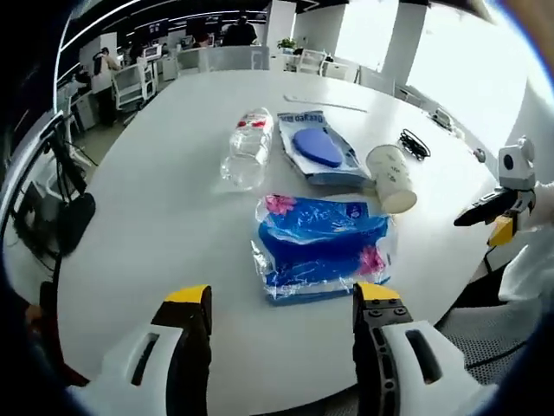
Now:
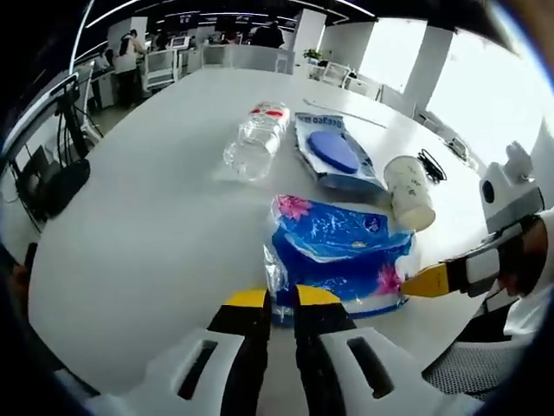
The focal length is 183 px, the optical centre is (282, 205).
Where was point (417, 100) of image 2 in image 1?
[396, 76]
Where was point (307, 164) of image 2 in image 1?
[295, 165]
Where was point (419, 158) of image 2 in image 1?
[401, 138]
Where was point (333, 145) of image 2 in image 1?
[317, 141]
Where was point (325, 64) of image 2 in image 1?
[300, 52]
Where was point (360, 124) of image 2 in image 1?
[341, 112]
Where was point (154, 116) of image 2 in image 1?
[144, 137]
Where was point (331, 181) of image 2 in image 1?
[318, 179]
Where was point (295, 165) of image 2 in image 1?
[284, 166]
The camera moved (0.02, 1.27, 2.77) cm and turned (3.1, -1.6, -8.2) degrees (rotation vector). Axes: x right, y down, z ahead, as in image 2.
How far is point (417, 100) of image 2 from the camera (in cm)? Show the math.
In image 1: (396, 76)
Lens distortion: too large to triangulate
Depth ≈ 191.1 cm
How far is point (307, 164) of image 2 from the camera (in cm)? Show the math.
In image 1: (295, 165)
Lens distortion: small
Corrected for the turn = (295, 165) rotated by (-3.1, 1.6, 8.2) degrees = (305, 178)
Parallax in y = 178 − 164 = 14 px
Pixels from centre = 178 − 205 = -27 px
Depth = (focal length × move down − pixels from centre × move ahead) ÷ parallax = (183 × 1.27 − (-27) × 2.77) ÷ 14 = (232.41 − (-74.79)) ÷ 14 = 307.2 ÷ 14 = 21.9 cm
